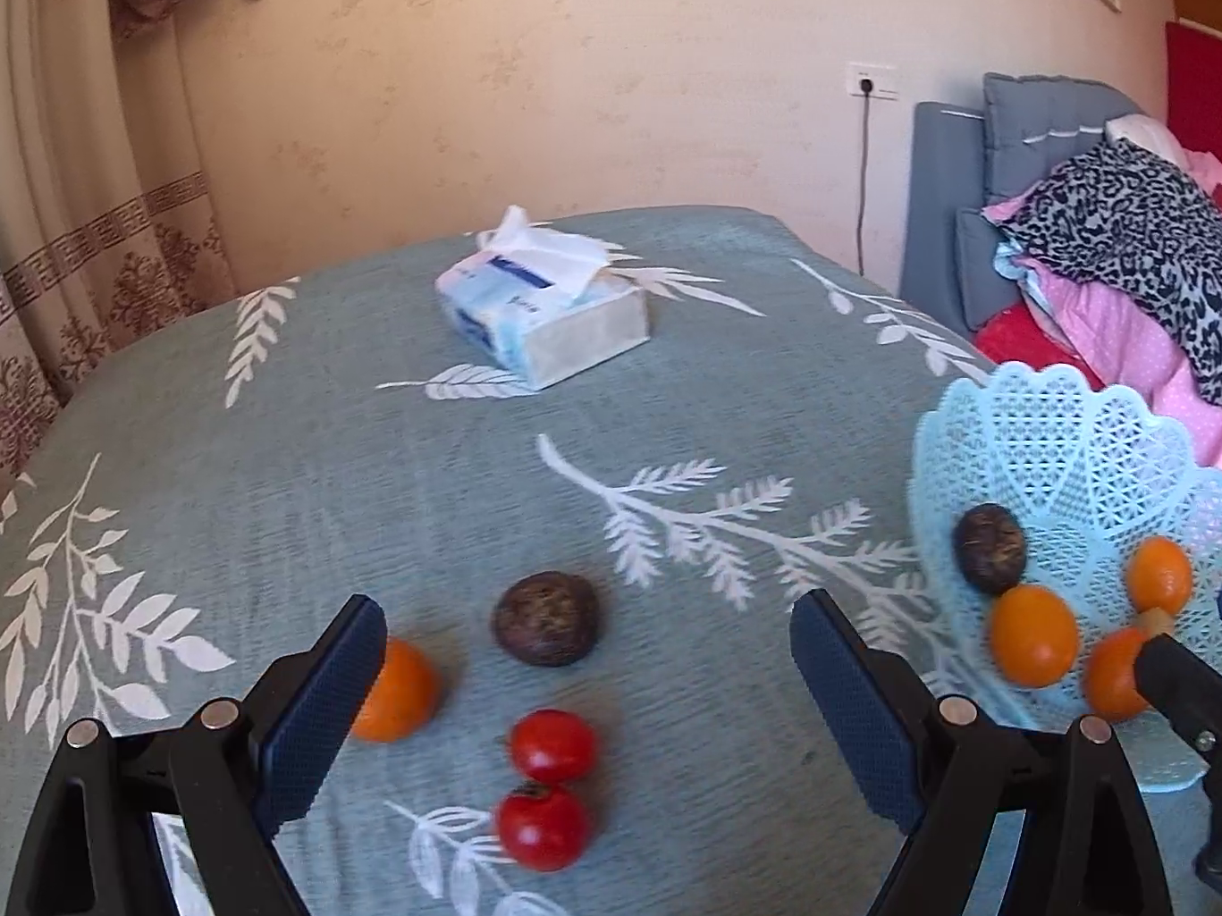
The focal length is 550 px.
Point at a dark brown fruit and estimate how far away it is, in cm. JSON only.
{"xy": [545, 618], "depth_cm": 19.1}
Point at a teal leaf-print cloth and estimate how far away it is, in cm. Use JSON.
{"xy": [326, 483], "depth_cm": 28.2}
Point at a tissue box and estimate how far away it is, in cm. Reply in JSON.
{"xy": [545, 313], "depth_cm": 31.2}
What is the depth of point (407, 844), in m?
0.143
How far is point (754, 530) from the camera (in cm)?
23.9
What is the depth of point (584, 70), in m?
0.919
